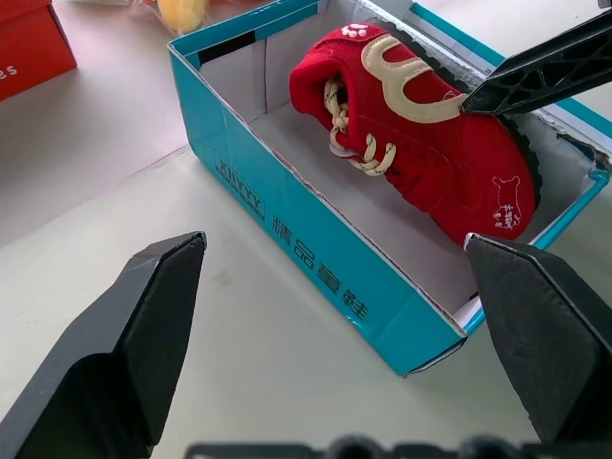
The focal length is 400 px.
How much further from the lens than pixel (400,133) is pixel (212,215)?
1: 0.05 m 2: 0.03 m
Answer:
1
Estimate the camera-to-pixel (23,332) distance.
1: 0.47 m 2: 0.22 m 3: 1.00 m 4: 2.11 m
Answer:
2
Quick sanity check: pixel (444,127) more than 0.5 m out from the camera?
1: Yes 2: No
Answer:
2
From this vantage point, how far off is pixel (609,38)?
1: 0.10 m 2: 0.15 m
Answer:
2
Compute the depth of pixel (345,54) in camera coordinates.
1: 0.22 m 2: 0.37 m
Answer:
1
